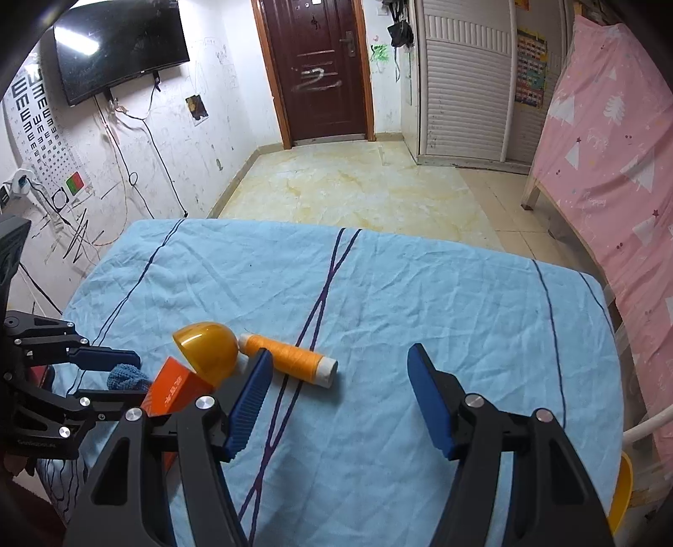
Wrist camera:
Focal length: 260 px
Query: Between the spot at pixel (211, 341) and the spot at pixel (478, 412), what's the distance? (in cm) A rough figure will do. Say it as you would aloud.
Result: thirteen centimetres
Query: Camera-to-spot at pixel (274, 135) range? (in cm) A rough figure will do. Say it as you would aloud.
Result: two hundred twenty-one centimetres
Query: Where along the depth axis is the spot at pixel (382, 241), counting from the camera? (in cm) A rough figure will do. Say it as you would aloud.
Result: twenty centimetres
Query: For the log: distance between the spot at pixel (274, 135) and the spot at pixel (314, 141)? (in cm) A rough figure will do. Say it as you would aloud.
Result: forty-one centimetres
